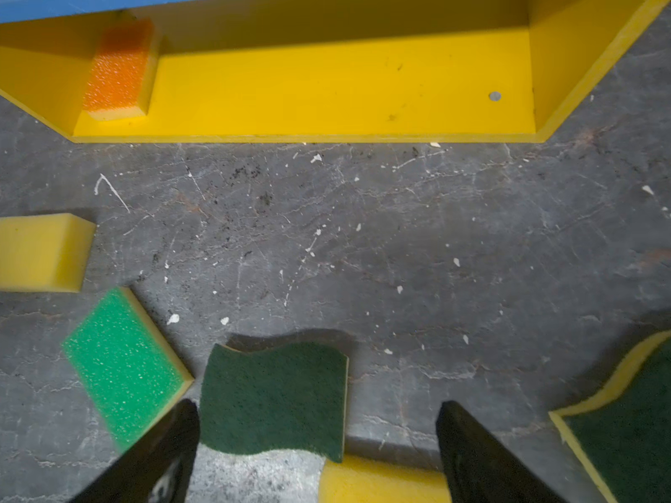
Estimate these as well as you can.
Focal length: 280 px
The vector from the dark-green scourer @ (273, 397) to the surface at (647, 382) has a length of 24.3 centimeters.
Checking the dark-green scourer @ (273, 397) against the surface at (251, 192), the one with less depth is the dark-green scourer @ (273, 397).
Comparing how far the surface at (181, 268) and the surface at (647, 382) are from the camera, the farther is the surface at (181, 268).
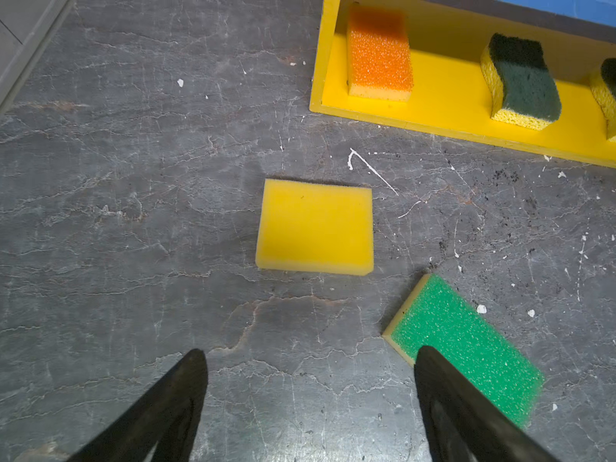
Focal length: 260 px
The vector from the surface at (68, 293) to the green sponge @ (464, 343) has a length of 32.8 centimeters.
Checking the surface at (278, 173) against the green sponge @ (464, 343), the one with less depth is the green sponge @ (464, 343).
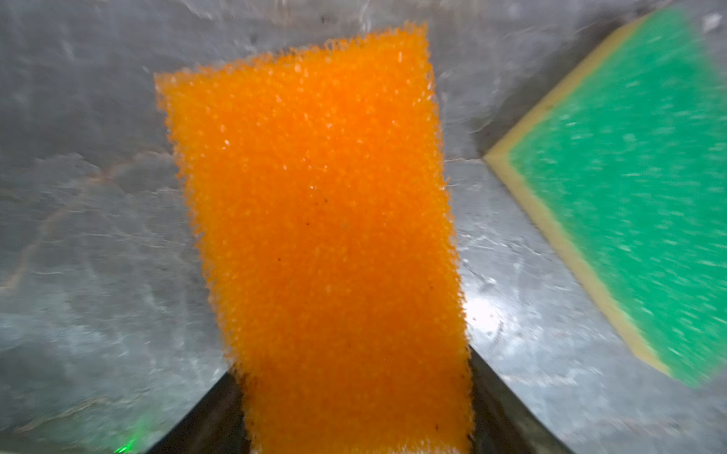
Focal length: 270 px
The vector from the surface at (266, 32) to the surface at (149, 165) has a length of 7.0 centimeters.
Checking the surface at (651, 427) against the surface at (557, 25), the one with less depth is the surface at (557, 25).
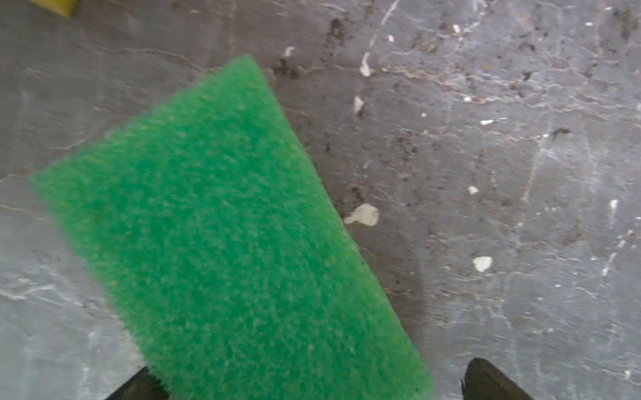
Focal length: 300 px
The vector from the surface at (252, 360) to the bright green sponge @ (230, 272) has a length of 2.6 centimeters.
